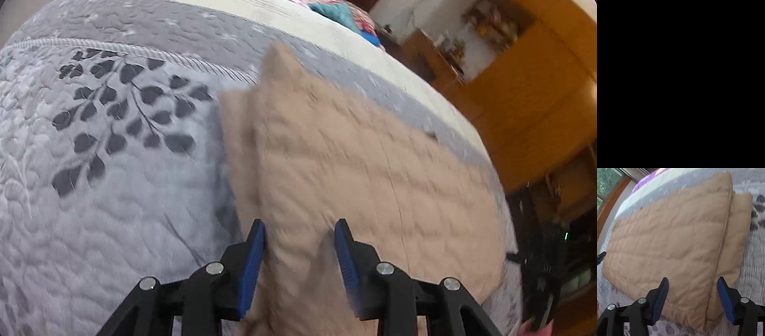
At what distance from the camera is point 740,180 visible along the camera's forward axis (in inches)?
7.54

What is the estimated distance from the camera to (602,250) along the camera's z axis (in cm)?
66.9

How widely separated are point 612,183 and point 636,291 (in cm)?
209.4

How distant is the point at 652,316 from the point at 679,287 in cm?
7.5

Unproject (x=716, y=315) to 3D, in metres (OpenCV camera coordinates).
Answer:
(0.042, 0.079, 0.116)

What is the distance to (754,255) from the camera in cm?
13.7

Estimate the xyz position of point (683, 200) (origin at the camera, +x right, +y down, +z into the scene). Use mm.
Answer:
(4, -105, 209)

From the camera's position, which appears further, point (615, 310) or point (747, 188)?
point (747, 188)

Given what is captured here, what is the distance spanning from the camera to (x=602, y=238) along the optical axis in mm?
1300

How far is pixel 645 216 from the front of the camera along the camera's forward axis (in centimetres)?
28.4

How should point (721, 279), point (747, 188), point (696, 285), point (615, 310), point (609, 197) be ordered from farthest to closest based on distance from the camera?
point (609, 197) > point (747, 188) > point (696, 285) > point (721, 279) > point (615, 310)

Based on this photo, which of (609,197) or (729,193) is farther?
(609,197)

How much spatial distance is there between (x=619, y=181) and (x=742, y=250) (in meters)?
2.182

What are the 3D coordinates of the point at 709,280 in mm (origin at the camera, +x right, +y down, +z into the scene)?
(32, 33, 121)

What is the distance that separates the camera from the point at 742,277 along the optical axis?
139 millimetres

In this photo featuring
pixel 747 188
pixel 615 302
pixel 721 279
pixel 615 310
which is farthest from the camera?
pixel 615 302

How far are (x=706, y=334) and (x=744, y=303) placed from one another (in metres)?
0.116

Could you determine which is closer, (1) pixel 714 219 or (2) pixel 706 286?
(2) pixel 706 286

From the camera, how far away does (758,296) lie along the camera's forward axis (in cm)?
11.5

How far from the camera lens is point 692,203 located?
0.613 ft

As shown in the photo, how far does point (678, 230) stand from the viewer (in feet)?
0.589

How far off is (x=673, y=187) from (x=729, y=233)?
1.006ft

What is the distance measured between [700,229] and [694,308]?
0.106m
